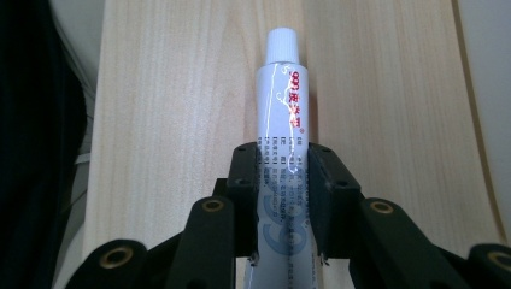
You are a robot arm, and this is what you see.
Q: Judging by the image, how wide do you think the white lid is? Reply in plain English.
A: About 11mm, judging by the image.
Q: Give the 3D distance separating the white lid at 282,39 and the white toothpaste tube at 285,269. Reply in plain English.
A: Just about 75mm.
